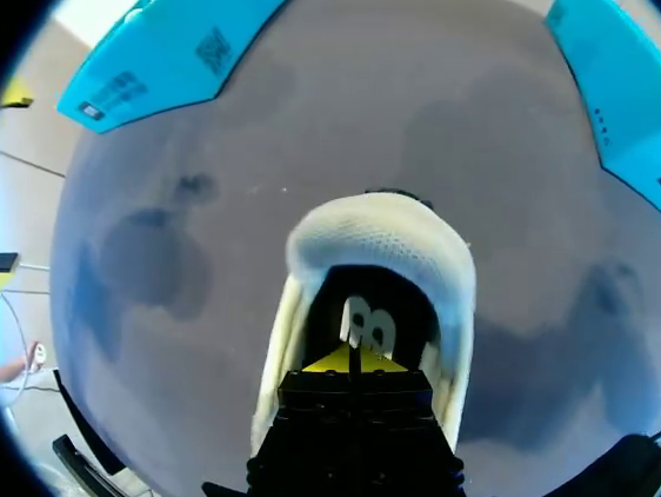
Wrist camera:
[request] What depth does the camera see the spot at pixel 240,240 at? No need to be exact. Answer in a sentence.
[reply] The image puts the spot at pixel 240,240 at a depth of 0.18 m.
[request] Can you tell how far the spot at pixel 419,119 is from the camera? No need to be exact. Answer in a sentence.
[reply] By my estimate, the spot at pixel 419,119 is 0.16 m from the camera.
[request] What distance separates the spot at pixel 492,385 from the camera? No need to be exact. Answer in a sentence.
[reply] In this image, the depth of the spot at pixel 492,385 is roughly 0.13 m.
